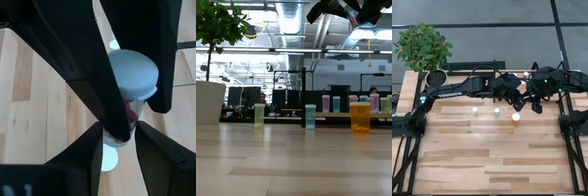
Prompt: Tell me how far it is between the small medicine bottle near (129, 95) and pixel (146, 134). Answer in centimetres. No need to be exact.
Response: 2 cm

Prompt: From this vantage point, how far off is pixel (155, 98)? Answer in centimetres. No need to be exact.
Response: 9 cm

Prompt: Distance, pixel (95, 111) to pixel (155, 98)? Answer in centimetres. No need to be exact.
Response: 3 cm

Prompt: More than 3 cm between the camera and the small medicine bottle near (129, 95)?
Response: yep

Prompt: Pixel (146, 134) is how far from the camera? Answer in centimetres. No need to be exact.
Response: 8 cm

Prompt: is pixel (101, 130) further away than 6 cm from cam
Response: yep

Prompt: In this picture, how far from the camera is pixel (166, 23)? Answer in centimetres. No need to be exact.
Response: 8 cm

